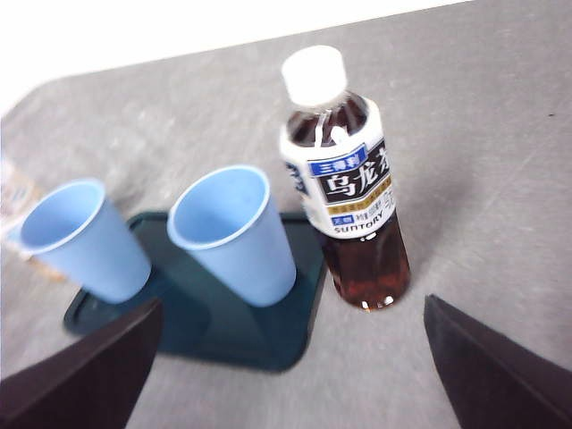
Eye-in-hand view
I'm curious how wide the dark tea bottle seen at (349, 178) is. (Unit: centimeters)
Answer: That'd be about 6 centimeters.
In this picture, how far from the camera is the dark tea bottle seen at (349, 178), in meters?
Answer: Roughly 0.23 meters.
